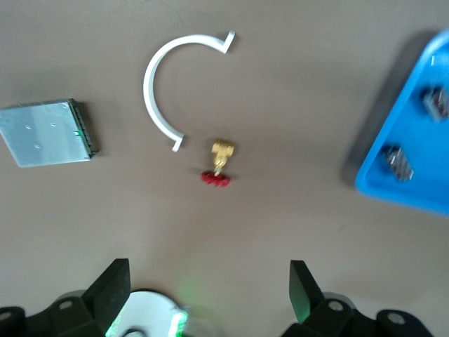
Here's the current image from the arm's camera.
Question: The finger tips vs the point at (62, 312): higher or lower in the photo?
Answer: higher

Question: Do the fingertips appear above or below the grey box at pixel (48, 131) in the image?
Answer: below

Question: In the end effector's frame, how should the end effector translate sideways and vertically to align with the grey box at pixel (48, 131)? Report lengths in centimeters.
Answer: left by 27.3, up by 10.2

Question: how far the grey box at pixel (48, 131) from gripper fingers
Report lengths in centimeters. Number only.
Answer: 39.9

